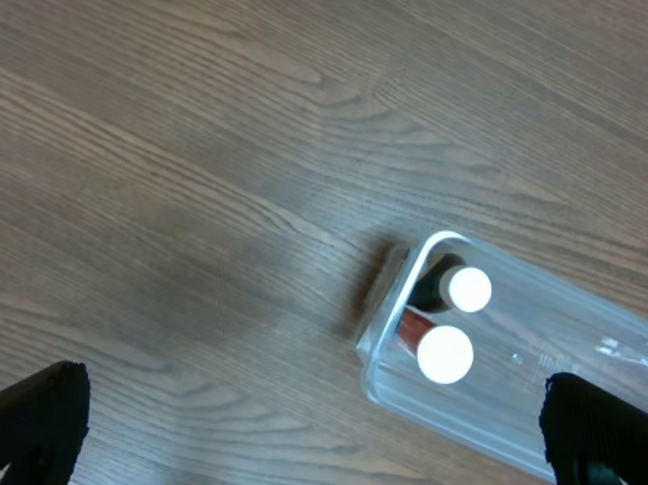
- gripper tip distance to the white cap at (x=444, y=347) (mm): 209
